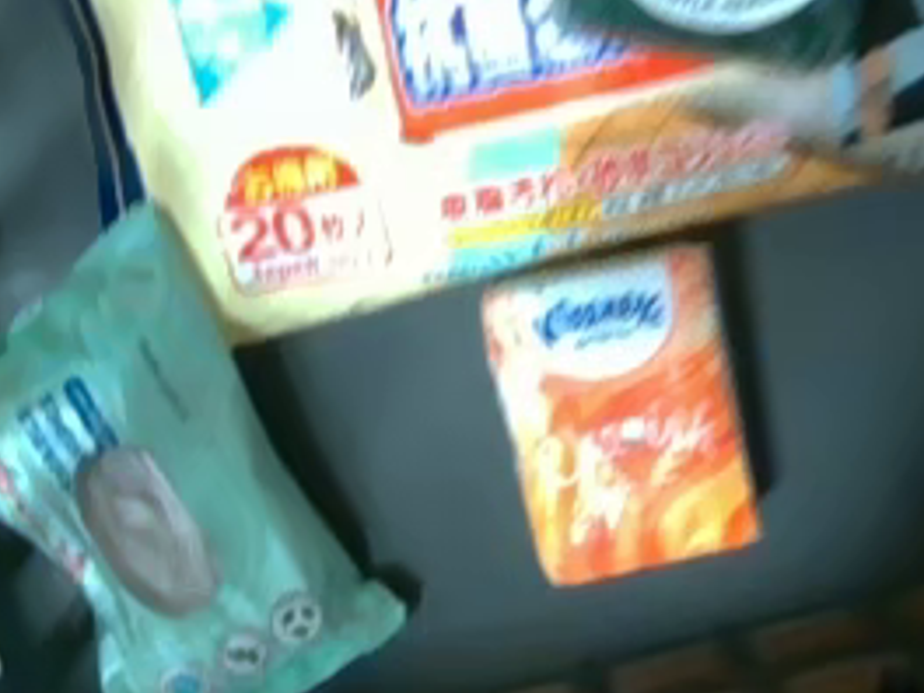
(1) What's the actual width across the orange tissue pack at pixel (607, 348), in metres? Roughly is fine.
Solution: Approx. 0.05 m.
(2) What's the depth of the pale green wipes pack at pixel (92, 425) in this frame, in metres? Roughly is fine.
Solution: Approx. 0.26 m.
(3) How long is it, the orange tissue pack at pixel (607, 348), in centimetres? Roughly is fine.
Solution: Approx. 8 cm.
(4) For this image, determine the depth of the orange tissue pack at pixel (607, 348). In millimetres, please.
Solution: Approx. 273 mm.
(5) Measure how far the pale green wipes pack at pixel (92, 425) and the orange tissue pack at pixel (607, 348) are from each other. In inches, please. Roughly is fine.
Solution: Approx. 5 in.
